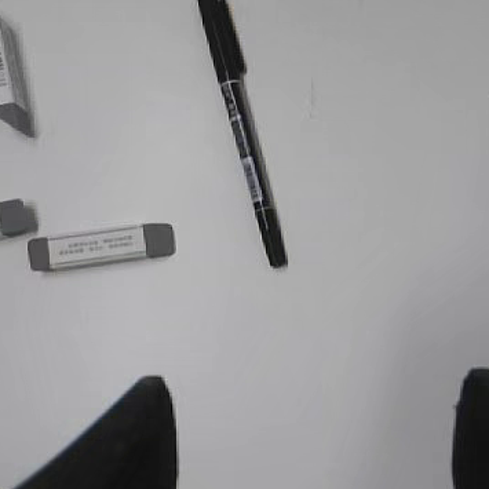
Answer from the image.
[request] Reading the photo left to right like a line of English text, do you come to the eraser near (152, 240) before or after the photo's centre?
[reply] before
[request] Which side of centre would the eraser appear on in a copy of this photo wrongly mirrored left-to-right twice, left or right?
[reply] left
